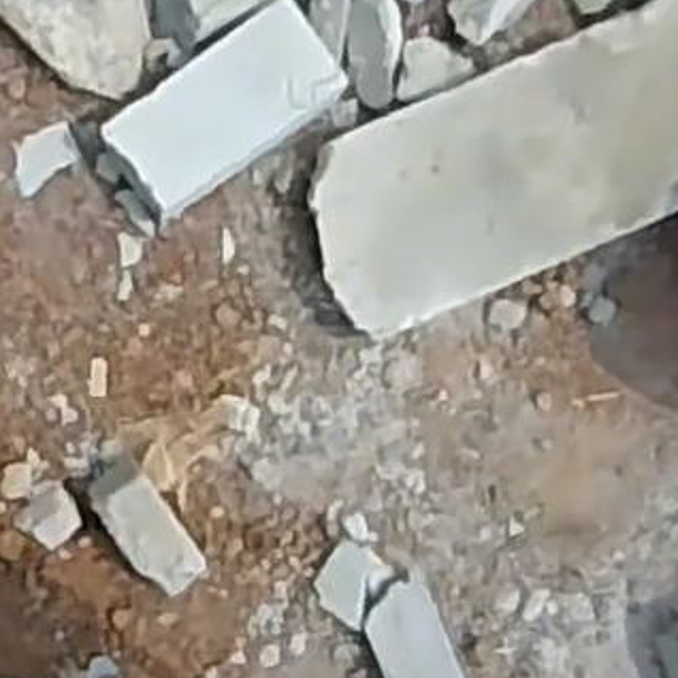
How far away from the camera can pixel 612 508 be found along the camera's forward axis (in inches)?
55.94

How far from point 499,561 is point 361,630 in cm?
16.8

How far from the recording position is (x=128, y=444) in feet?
4.37

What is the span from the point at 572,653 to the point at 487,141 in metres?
0.54

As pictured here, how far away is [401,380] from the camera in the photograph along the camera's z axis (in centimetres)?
140.1

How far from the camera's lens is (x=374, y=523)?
1374 mm

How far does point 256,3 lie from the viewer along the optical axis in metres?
1.35

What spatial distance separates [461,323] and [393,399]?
4.29 inches

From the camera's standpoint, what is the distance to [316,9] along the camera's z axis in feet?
4.61

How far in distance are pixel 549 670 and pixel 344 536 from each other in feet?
0.86

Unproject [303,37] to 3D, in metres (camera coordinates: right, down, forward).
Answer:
(-0.039, -0.293, 1.338)

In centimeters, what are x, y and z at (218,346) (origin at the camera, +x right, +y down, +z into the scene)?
(-12.7, 0.8, 137.2)

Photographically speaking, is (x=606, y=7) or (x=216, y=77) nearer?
(x=216, y=77)

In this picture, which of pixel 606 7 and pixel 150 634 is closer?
pixel 150 634

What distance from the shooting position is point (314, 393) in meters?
1.38

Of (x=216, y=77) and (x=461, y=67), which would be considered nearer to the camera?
(x=216, y=77)

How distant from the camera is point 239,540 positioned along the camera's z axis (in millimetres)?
1345

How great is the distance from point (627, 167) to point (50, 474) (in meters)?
0.66

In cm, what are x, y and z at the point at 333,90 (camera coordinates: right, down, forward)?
(-0.9, -24.2, 133.8)

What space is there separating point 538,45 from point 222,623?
69.2 centimetres

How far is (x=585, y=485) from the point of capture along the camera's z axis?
141.8 cm
